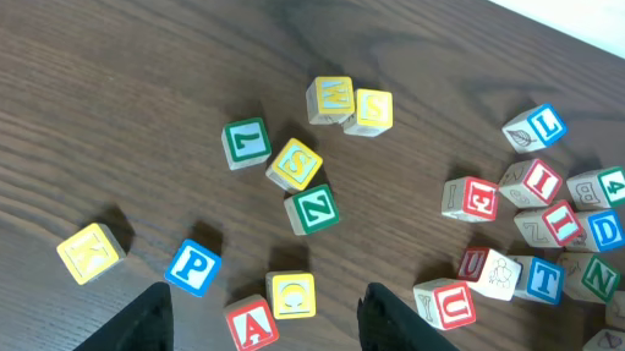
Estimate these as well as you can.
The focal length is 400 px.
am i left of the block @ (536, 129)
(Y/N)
Y.
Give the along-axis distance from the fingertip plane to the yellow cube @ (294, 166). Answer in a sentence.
Along where the gripper points, the separation between its tips and the yellow cube @ (294, 166) is 19.6cm.
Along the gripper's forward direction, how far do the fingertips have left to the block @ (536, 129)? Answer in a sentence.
Depth-wise, along the approach, the block @ (536, 129) lies in front of the fingers by 24.7cm.
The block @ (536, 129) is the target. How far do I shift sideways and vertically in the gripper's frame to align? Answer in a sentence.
To line the gripper up with the block @ (536, 129) in its own frame, it should move 23.4cm to the right and 4.8cm down.
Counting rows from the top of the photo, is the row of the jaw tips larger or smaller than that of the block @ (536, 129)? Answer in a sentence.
The row number is larger for the jaw tips.
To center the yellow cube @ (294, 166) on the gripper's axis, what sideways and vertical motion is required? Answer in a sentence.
To center the yellow cube @ (294, 166) on the tool axis, the gripper moves 2.3cm to the right and 6.0cm down.
